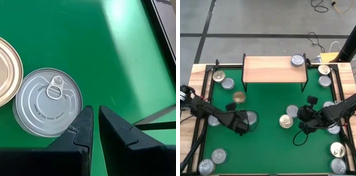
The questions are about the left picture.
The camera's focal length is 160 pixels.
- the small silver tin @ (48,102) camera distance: 19.7 centimetres
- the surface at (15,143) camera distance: 19.4 centimetres
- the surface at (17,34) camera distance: 23.0 centimetres
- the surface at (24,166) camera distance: 3.6 centimetres
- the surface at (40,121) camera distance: 18.6 centimetres
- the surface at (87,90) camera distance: 27.0 centimetres
